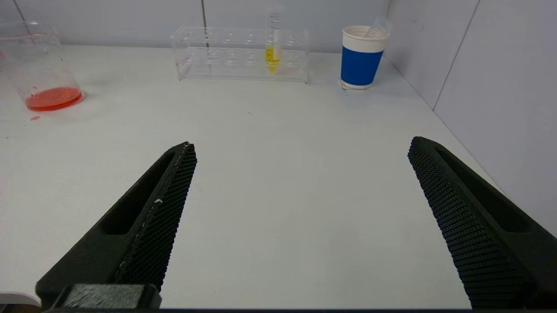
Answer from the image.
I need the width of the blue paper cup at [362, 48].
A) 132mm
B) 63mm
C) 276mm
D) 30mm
B) 63mm
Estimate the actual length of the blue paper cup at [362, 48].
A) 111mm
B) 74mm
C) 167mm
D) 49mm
A) 111mm
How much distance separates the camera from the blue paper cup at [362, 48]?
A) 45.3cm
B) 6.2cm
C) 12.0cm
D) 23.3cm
A) 45.3cm
